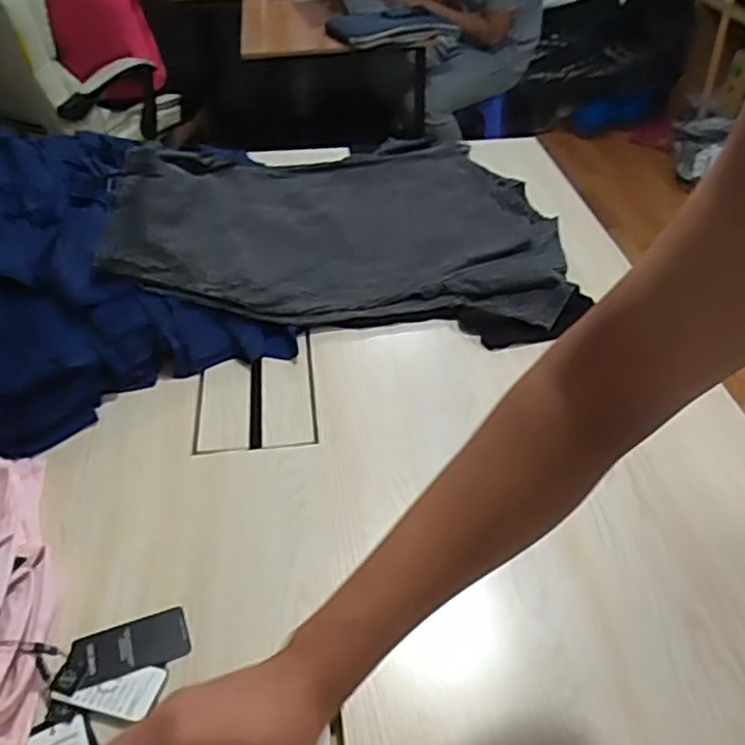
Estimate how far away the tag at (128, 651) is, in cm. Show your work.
Edge pixels: (50, 684), (191, 640)
True size ~ 13.3 cm
Apparent size = sqrt((191 - 50)**2 + (684 - 640)**2) = 148 px
Focal length ~ 670 px
Depth = focal length * true size / apparent size = 670 * 13.3 / 148 = 60.2 cm
